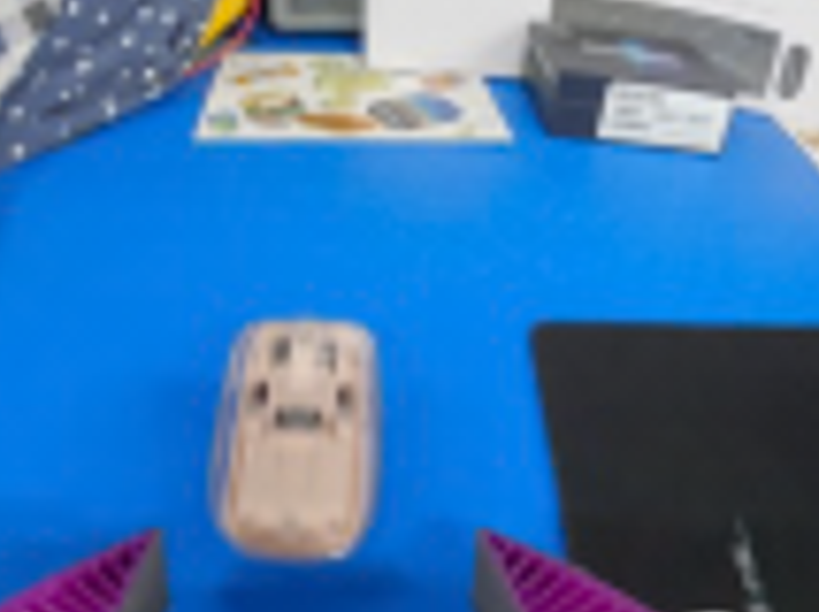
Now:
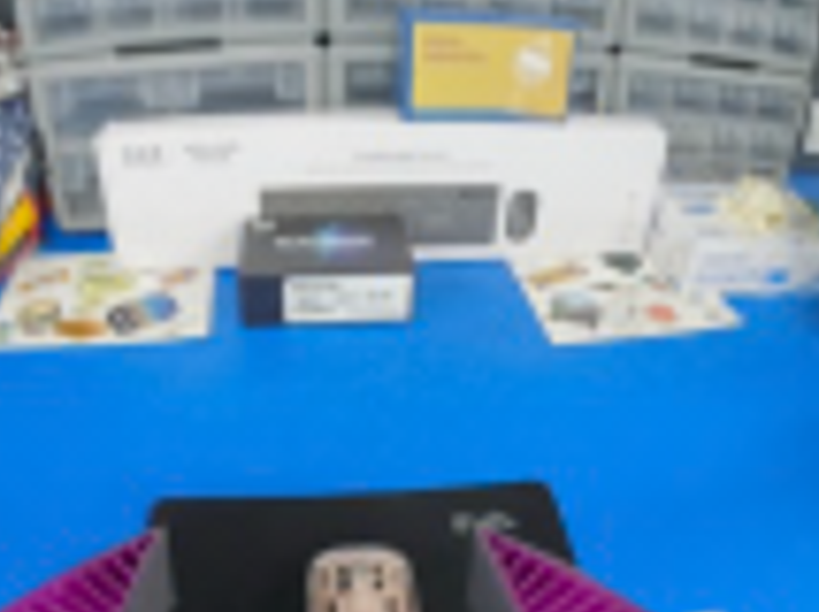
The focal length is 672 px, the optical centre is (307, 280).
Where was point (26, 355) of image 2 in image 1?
[262, 148]
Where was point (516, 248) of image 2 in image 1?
[783, 104]
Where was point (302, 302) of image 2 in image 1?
[620, 113]
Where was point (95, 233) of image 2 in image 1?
[322, 33]
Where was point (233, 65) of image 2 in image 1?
out of view
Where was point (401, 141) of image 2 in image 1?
out of view
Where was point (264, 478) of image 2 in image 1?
[649, 300]
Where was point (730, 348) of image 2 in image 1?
out of view
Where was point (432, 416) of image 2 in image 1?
[783, 252]
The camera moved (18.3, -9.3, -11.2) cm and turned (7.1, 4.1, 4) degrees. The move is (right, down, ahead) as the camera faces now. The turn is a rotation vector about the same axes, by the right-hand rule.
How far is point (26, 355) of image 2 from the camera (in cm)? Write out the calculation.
Same point in image 1: (262, 148)
Lens distortion: too large to triangulate
Depth by eye ≈ 54.2 cm
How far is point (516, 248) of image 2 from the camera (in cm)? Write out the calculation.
Same point in image 1: (783, 104)
Lens distortion: too large to triangulate
Depth by eye ≈ 64.4 cm
